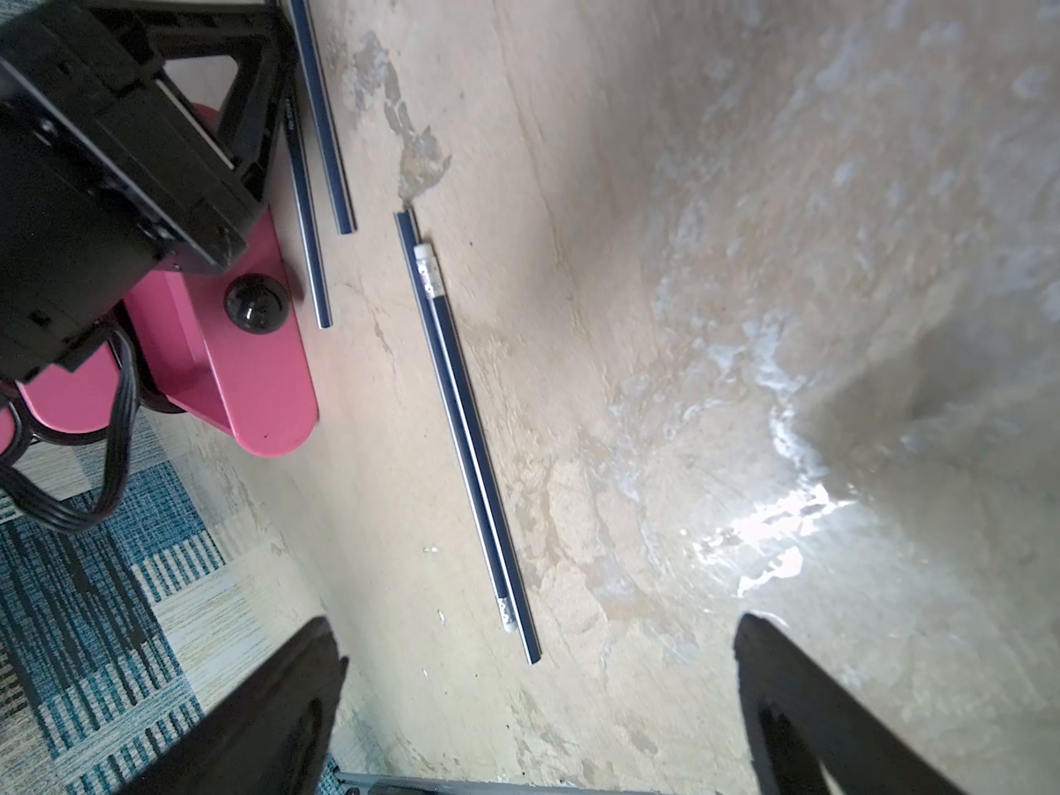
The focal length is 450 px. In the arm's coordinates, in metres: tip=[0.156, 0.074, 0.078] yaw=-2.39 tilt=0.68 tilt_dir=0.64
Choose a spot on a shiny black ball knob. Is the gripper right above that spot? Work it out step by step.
Shiny black ball knob: pixel (259, 305)
Spot straight below the gripper: (673, 492)
Error right in the picture ≈ -0.220 m
Error up in the picture ≈ 0.034 m
Picture right, in the arm's axes = (cos(yaw), sin(yaw)) = (cos(-2.39), sin(-2.39)) = (-0.731, -0.683)
Picture up, in the arm's axes = (-sin(yaw), cos(yaw)) = (0.683, -0.731)
Move = error right × picture right + error up × picture up = -0.220 × (-0.731, -0.683) + 0.034 × (0.683, -0.731) = (0.184, 0.125) m
New position = tip + move = (0.156, 0.074) + (0.184, 0.125) = (0.340, 0.199) m
Distance to move = √(0.184² + 0.125²) = 0.222 m
Lined up (within 0.02 m)? 0.222 ≥ 0.02, so no
